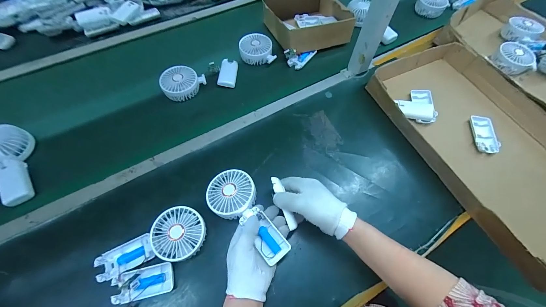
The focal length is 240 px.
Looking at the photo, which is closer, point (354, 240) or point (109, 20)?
point (354, 240)

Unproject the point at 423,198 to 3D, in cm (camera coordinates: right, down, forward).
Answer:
(31.1, 9.3, 49.6)

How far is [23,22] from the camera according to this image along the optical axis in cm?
65.6

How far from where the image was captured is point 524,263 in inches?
16.00

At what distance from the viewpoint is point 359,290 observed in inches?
16.19

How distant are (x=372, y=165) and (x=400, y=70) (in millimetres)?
266

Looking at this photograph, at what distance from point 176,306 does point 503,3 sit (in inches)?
44.85

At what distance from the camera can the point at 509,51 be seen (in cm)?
62.8

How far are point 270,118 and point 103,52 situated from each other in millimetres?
503

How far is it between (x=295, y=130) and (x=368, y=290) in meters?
0.332

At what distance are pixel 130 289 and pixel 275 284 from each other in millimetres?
235

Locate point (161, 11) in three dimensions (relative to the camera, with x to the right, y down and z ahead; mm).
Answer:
(-340, -430, 729)

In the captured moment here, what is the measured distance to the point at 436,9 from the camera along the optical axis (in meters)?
0.748

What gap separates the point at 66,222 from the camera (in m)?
0.442

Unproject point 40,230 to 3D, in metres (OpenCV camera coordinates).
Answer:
(-0.423, 0.140, 0.438)

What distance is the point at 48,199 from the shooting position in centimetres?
49.8

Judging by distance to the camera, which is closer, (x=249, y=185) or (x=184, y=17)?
(x=249, y=185)

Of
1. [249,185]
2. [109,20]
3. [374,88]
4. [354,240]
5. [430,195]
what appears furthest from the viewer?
[109,20]

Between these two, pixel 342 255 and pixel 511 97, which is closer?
pixel 342 255

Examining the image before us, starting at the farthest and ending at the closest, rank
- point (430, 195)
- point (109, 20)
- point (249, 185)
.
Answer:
point (109, 20) → point (430, 195) → point (249, 185)

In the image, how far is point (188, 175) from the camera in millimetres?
492

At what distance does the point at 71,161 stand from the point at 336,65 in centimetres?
67.7

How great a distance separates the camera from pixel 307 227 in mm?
455
